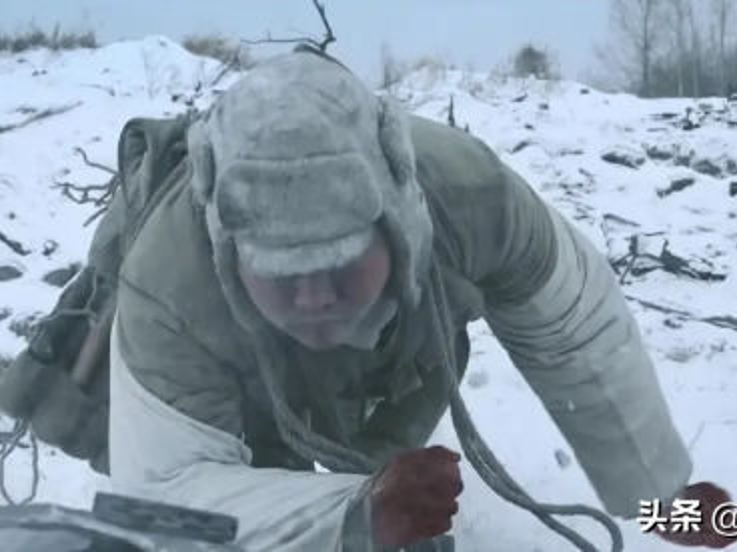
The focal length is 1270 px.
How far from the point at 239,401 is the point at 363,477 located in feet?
1.01

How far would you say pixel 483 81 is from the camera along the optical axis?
9.05 meters

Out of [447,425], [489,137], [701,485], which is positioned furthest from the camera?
[489,137]

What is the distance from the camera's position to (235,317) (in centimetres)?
165

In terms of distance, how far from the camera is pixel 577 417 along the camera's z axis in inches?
86.3

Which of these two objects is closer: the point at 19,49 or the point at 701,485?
the point at 701,485

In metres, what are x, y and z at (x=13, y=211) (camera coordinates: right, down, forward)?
(-1.74, -0.32, 6.08)

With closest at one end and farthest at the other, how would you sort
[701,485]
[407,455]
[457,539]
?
1. [407,455]
2. [701,485]
3. [457,539]

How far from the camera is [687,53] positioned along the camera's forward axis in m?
9.79

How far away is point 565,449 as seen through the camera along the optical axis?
12.0 feet

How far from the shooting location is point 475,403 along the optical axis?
3985 millimetres

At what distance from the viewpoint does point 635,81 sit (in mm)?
10514

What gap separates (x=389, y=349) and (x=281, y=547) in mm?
413

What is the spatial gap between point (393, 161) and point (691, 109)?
6.96 meters

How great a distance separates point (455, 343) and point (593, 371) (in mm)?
229

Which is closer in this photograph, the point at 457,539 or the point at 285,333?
the point at 285,333

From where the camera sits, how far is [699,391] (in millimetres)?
4194

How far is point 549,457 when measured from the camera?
3.60 m

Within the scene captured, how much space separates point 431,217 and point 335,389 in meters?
0.30

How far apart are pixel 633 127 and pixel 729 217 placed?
1833 millimetres

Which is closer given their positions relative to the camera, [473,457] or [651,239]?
[473,457]

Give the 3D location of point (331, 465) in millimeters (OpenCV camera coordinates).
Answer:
(-51, 261, 1747)

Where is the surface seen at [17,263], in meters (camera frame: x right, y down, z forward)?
(-1.53, -0.06, 5.42)
